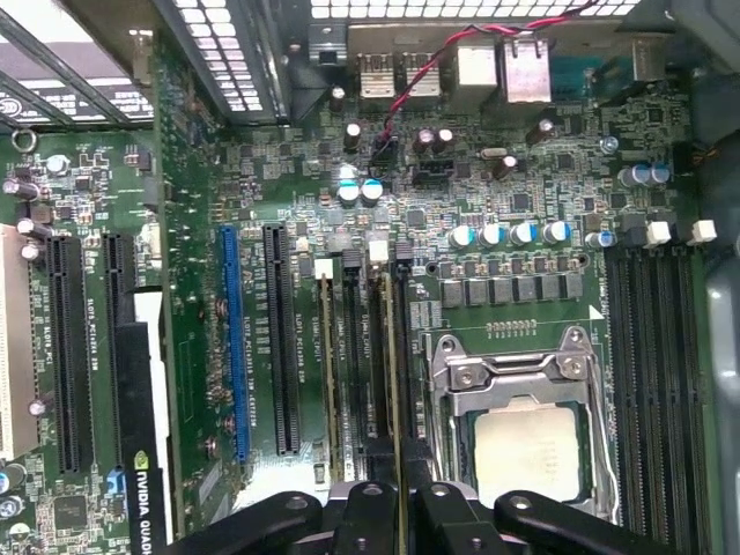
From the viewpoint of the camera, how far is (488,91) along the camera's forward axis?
6.80 inches

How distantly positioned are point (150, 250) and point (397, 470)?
126 millimetres

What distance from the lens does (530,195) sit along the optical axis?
19.6 centimetres

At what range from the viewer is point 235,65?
0.454 feet

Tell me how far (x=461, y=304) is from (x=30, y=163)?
0.597ft

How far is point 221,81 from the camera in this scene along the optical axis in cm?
14.9

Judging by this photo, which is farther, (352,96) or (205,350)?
(352,96)

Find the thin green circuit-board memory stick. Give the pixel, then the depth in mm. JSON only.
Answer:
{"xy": [390, 383], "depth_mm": 183}

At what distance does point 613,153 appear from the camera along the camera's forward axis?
19.8 cm

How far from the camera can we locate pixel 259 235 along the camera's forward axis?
0.19 meters

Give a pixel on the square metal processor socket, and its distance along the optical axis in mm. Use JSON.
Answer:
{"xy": [515, 394], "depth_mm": 186}

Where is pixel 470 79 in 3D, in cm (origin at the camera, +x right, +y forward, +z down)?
(3.7, 16.6, -7.4)

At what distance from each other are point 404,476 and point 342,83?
5.82 inches

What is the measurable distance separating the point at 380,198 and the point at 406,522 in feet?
0.40

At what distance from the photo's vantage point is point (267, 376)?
0.606 feet

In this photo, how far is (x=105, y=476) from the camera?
0.18 metres

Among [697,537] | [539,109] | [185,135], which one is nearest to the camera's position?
[185,135]

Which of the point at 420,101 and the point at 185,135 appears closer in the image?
the point at 185,135

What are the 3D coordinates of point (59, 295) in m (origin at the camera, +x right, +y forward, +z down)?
(-0.118, 0.172, 0.005)
